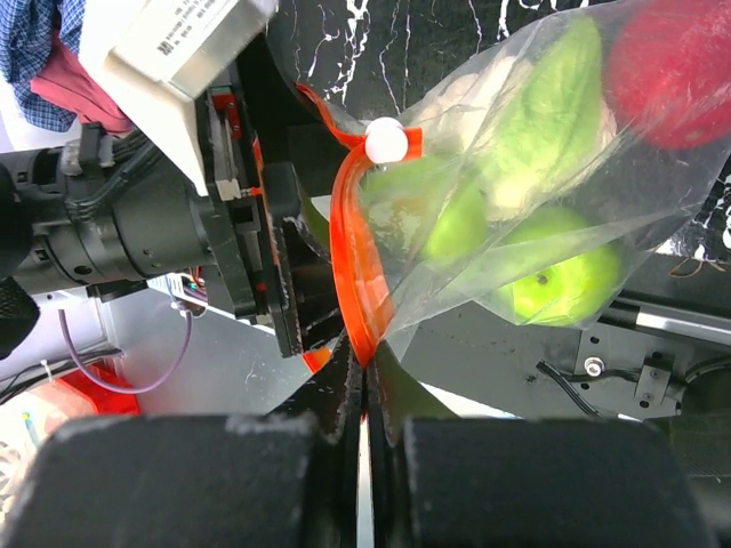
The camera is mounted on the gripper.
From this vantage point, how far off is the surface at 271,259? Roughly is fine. Roughly 18 cm.
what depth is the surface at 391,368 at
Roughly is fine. Roughly 11 cm.
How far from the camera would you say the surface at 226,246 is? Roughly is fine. Roughly 17 cm.
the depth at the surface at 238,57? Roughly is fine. Roughly 18 cm.
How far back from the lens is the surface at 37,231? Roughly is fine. Roughly 16 cm.
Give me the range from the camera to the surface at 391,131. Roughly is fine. Roughly 16 cm.
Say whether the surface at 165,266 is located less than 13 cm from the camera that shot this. No.
